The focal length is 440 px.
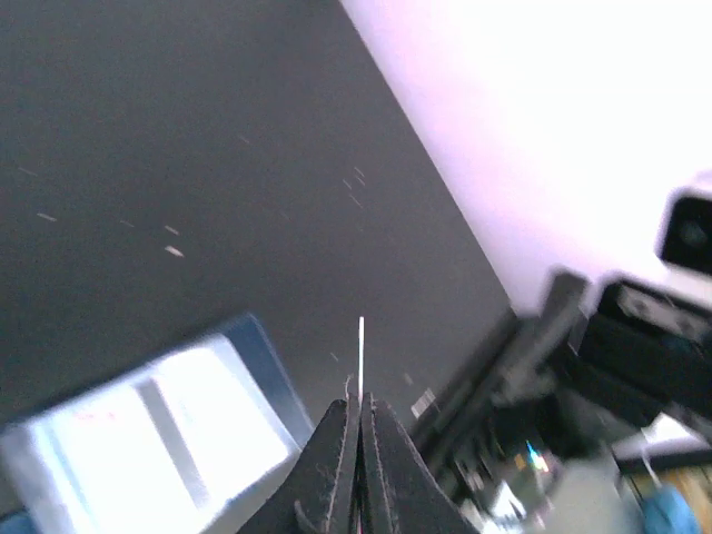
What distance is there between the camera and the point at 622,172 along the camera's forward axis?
63.4 centimetres

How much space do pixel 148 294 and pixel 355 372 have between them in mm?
188

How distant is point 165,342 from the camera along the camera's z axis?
28.3 centimetres

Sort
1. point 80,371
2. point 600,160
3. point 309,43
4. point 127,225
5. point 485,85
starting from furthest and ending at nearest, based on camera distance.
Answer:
point 485,85 → point 600,160 → point 309,43 → point 127,225 → point 80,371

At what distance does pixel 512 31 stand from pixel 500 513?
0.661 m

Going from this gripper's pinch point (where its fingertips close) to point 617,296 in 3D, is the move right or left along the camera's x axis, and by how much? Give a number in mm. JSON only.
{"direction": "right", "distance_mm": 140}

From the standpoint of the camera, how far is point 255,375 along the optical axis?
316 millimetres

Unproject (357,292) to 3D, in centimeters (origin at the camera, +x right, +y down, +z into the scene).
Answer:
(0.0, 2.2, 44.1)

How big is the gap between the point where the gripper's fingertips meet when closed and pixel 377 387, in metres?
0.319

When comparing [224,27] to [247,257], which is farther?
[224,27]

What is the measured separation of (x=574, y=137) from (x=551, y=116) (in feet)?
0.158

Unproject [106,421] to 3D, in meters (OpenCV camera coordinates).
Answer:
(-0.132, 0.079, 0.228)

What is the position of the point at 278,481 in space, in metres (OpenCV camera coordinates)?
(-0.054, 0.145, 0.299)

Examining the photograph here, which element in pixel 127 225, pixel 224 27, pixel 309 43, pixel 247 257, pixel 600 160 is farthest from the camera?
pixel 600 160

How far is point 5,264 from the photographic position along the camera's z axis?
23.8 cm

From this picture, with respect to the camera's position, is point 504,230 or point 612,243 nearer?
point 612,243

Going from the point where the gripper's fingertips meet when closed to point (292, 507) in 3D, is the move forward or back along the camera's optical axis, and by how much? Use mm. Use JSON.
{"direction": "back", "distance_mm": 43}

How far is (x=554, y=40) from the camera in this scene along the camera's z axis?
638mm

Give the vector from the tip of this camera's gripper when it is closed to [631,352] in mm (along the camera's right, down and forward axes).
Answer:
(143, 10, 132)

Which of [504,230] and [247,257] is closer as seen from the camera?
[247,257]

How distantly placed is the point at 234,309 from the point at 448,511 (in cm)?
29.7

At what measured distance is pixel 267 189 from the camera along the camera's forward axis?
0.409m

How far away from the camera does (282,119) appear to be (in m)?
0.471

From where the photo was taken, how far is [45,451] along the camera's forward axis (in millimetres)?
208

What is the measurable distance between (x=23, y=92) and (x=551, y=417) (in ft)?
1.663

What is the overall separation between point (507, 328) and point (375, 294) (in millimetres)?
287

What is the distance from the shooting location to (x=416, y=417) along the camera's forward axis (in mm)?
427
